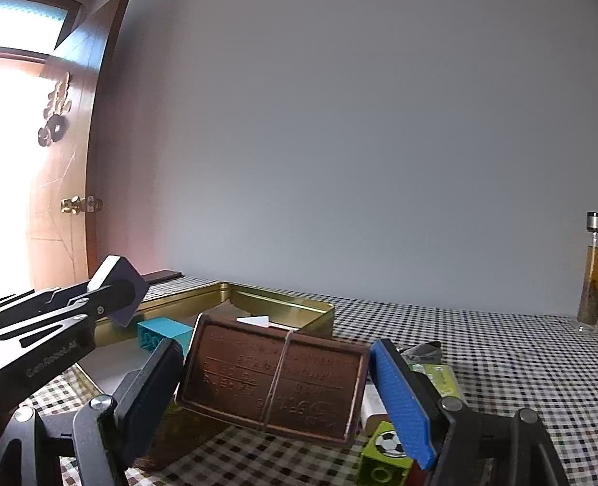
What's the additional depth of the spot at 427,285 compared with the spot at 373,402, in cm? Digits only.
33.5

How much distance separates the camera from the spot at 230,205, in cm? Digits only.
70.1

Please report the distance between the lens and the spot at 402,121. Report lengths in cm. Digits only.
53.4

